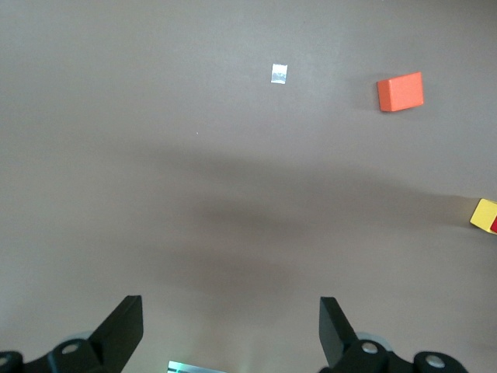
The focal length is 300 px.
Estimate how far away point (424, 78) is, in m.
0.50
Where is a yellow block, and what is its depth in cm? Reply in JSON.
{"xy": [484, 217], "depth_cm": 53.3}
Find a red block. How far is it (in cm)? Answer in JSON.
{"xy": [399, 92], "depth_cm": 46.1}
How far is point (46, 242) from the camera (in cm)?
60.7
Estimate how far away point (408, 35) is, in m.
0.48
